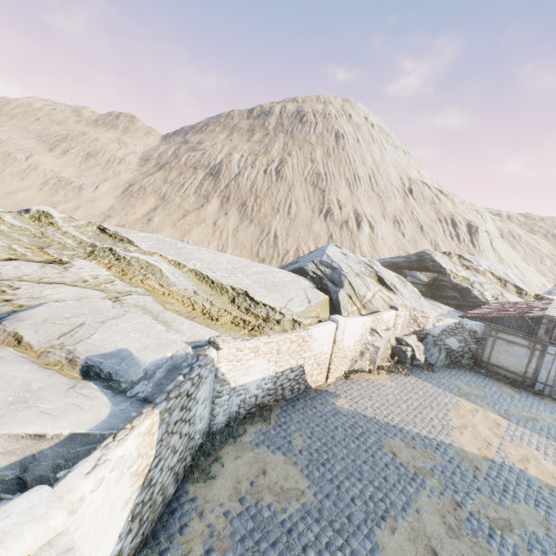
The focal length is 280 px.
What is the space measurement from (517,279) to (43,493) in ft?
132

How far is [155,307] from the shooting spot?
10.7m

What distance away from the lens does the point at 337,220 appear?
50.4 metres

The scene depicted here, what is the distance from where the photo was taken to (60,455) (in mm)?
5266

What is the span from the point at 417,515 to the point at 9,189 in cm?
7077

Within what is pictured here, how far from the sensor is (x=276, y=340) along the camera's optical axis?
1049 centimetres

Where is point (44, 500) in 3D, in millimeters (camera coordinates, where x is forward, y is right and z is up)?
(3461, -2904, -2774)

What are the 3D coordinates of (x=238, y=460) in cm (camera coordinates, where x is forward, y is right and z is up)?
(836, -119, -550)

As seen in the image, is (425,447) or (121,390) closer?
(121,390)

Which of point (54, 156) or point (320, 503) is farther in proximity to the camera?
point (54, 156)

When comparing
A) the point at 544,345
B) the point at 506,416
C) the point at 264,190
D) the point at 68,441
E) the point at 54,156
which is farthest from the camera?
the point at 54,156

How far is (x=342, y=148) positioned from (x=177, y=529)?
71.7m

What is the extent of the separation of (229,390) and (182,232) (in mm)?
40375

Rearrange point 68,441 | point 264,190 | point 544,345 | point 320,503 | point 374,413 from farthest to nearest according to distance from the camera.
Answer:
point 264,190 > point 544,345 > point 374,413 > point 320,503 > point 68,441

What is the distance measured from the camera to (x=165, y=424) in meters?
6.04

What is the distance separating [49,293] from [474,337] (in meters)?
22.2

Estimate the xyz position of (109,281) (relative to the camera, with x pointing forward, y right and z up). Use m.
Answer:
(11.02, -6.67, -0.12)

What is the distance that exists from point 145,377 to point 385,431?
352 inches

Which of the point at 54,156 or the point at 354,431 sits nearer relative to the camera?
the point at 354,431

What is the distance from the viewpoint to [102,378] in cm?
677

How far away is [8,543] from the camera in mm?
3002

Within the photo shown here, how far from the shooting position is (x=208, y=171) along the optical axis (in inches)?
2375

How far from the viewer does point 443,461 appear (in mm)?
9570
